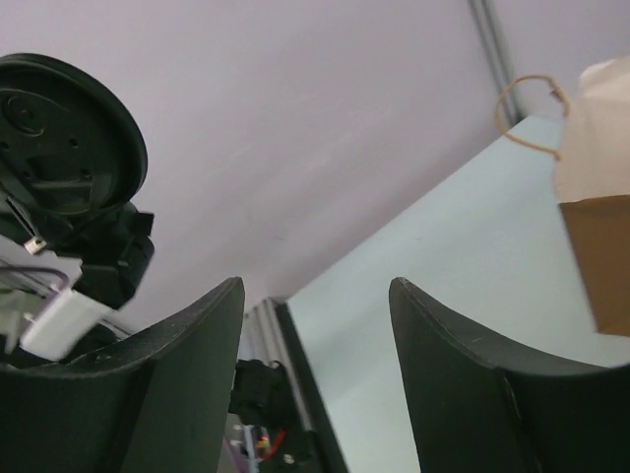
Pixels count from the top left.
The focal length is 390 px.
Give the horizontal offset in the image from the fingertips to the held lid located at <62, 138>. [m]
0.146 left
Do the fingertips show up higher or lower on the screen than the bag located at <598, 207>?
lower
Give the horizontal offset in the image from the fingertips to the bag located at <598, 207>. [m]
0.263 right
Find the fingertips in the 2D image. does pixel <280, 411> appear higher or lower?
lower
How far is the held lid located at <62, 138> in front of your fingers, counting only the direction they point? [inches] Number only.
4.0
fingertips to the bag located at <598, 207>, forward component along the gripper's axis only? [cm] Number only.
16.8
